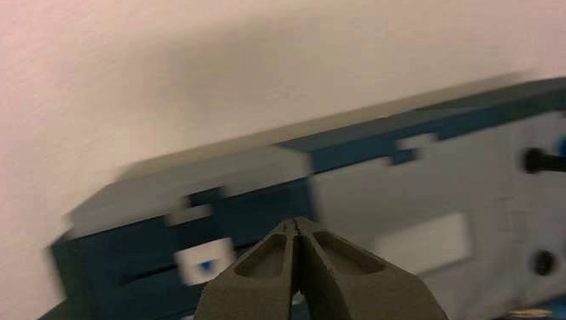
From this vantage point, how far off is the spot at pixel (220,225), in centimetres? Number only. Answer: 15.2
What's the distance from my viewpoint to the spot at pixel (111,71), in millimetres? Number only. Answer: 217
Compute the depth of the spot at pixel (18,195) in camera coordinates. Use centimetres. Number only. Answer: 20.9
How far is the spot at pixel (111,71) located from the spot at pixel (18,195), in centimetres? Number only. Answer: 9.1
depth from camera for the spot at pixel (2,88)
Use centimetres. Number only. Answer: 20.4
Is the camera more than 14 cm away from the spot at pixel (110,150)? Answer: yep
